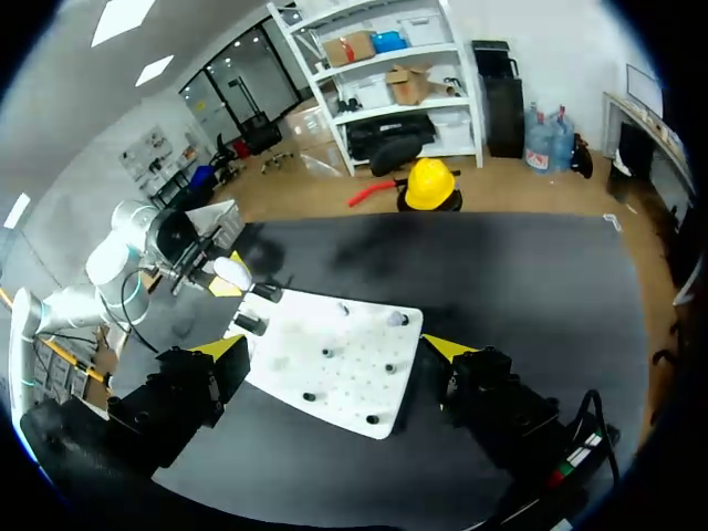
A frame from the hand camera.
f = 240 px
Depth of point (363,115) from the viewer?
1.58 meters
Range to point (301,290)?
0.37 meters
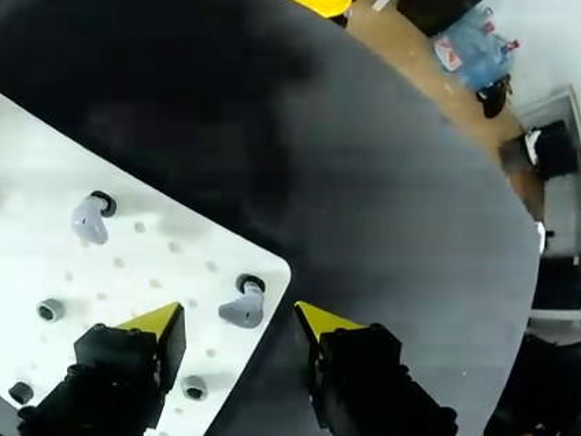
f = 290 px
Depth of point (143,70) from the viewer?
0.14 meters
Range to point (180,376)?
0.12 meters
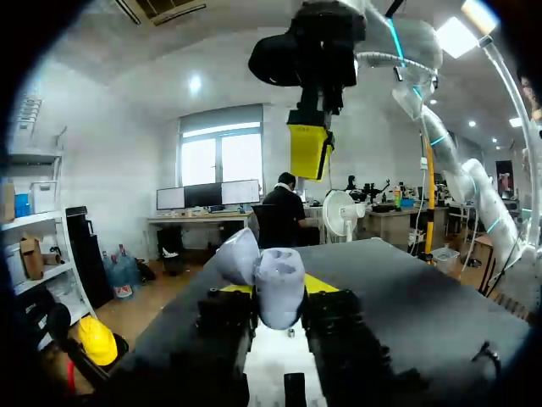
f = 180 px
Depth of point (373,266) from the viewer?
0.43 meters
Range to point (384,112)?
2.53 meters
